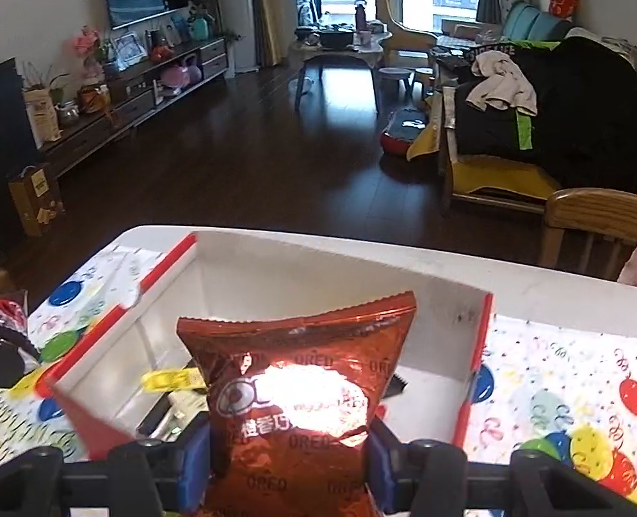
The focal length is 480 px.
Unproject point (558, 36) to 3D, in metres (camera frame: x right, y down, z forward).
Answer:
(1.367, -1.291, 2.261)

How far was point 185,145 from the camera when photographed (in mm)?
2961

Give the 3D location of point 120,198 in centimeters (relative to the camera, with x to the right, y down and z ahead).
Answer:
(-105.3, -33.9, 239.3)

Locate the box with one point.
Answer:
[472,349]

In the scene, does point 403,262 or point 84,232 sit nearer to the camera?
point 403,262

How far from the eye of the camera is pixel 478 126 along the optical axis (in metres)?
1.728

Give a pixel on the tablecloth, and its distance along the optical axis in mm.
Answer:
(619, 388), 394 mm

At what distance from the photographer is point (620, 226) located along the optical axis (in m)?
0.688

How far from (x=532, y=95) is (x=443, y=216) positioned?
694mm

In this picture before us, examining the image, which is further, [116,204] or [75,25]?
[75,25]

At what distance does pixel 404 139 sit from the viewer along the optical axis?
100.87 inches

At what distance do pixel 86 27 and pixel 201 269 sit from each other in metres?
3.149

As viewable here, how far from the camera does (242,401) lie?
12.9cm

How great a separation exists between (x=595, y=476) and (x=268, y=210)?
198.6cm

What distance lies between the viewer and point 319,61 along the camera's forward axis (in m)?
3.472

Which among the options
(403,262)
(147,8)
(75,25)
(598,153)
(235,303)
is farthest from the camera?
(147,8)

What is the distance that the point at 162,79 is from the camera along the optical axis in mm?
3403

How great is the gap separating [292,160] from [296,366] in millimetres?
2598

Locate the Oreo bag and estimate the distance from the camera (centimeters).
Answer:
[292, 420], 12.5 centimeters

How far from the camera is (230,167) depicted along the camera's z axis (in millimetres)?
2631
